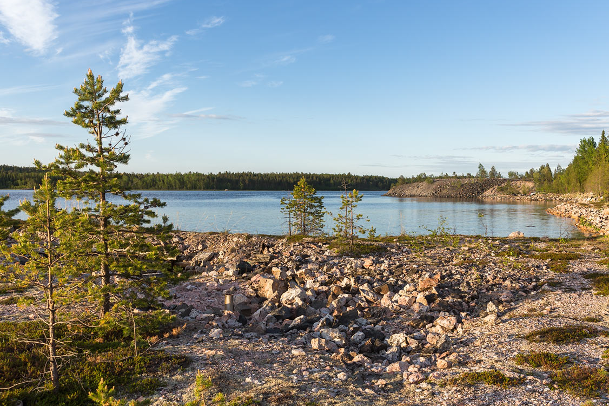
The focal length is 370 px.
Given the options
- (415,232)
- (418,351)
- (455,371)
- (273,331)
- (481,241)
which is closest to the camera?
(455,371)

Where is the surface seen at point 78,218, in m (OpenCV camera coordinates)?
(-7.06, 0.54, 12.51)

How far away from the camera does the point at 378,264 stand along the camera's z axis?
24.1m

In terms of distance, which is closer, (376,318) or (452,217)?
(376,318)

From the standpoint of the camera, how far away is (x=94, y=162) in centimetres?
1408

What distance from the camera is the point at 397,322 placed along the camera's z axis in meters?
15.1

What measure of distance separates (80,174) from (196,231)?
94.3ft

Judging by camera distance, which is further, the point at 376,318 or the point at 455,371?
the point at 376,318

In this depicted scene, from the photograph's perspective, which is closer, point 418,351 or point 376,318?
point 418,351

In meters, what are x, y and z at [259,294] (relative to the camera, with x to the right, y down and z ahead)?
(-2.32, 4.95, 20.04)

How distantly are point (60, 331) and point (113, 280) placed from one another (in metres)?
2.28

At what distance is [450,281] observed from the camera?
1991cm

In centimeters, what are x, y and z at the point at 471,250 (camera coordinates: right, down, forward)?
(1293, 375, 2763)

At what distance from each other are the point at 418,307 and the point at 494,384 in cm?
693

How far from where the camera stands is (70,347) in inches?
467

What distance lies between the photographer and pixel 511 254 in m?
25.5

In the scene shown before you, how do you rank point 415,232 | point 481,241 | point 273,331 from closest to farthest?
1. point 273,331
2. point 481,241
3. point 415,232

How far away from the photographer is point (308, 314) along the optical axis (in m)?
16.2

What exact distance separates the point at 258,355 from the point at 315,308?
16.9ft

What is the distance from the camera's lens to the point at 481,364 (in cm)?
1063

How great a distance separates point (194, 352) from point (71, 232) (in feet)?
16.4

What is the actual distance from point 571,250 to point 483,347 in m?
21.1

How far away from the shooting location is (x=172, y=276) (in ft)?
45.5
